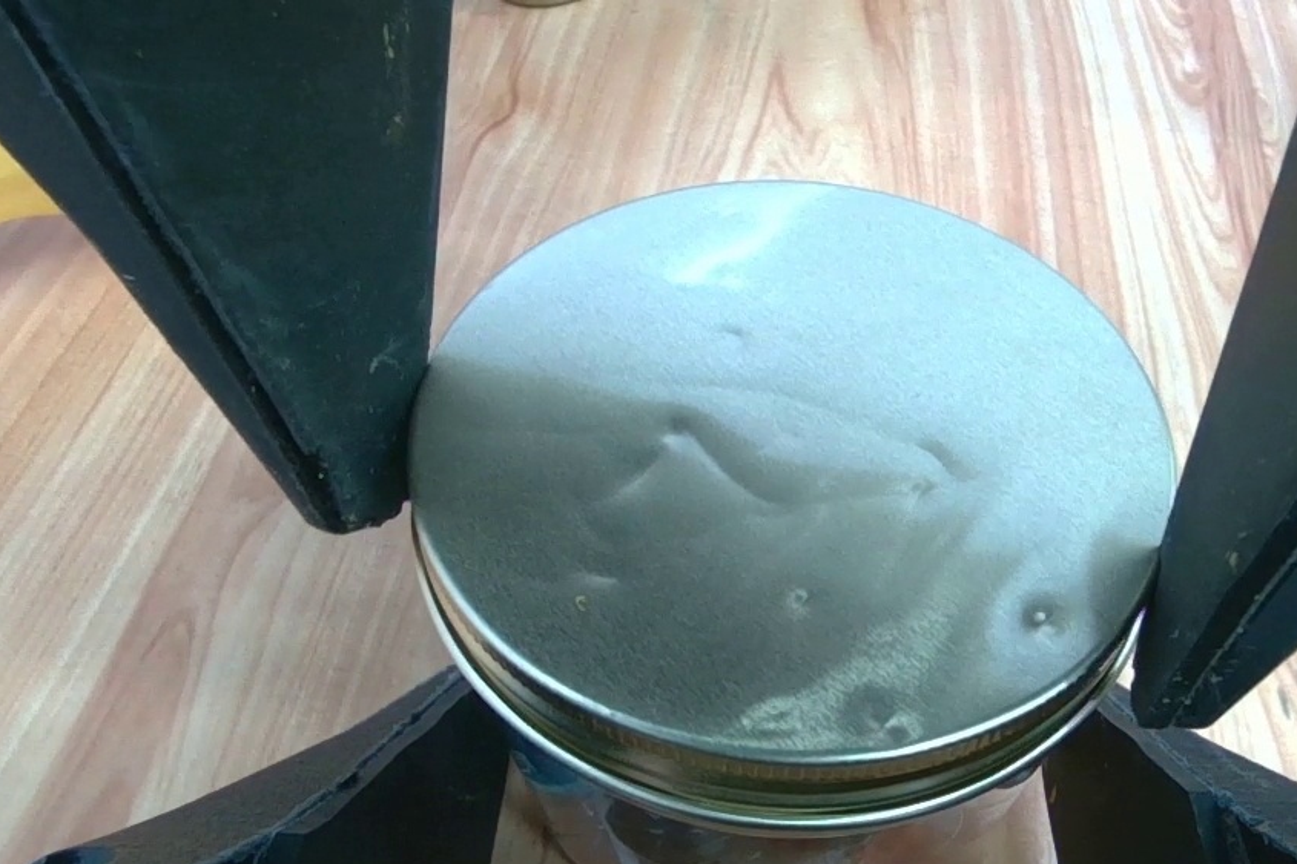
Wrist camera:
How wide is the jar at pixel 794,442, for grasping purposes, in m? 0.078 metres
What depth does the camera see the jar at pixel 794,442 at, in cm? 10.3 centimetres
